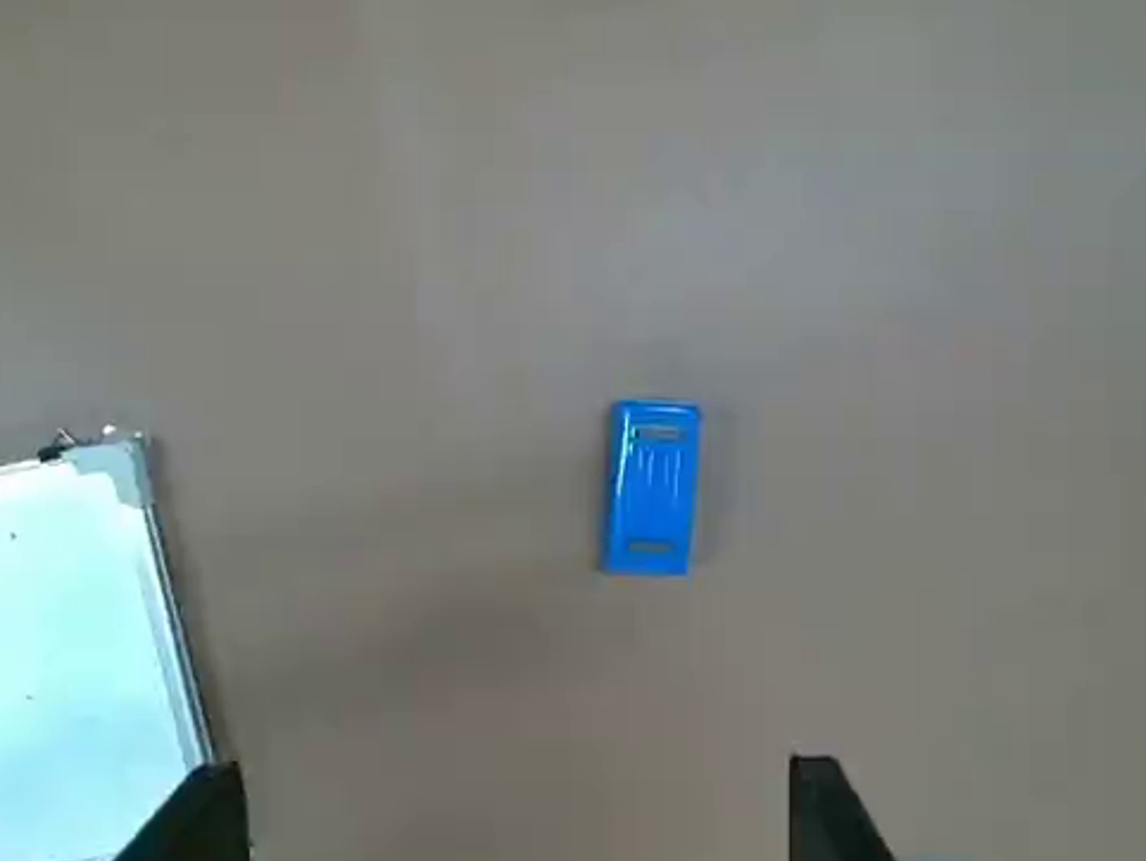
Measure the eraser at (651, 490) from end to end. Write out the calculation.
Real size ≈ 10.8 cm
Edges: (646, 573), (657, 400)
Apparent size = √((657 - 646)² + (573 - 400)²) = 173 px
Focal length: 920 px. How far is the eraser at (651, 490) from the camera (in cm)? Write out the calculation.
Distance = focal length × real size / apparent size = 920 × 10.8 / 173 = 57.4 cm
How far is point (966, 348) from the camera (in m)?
0.594
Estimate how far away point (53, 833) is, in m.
0.633
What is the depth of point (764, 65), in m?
0.578
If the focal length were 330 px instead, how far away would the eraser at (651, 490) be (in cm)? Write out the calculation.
Distance = focal length × real size / apparent size = 330 × 10.8 / 173 = 20.6 cm
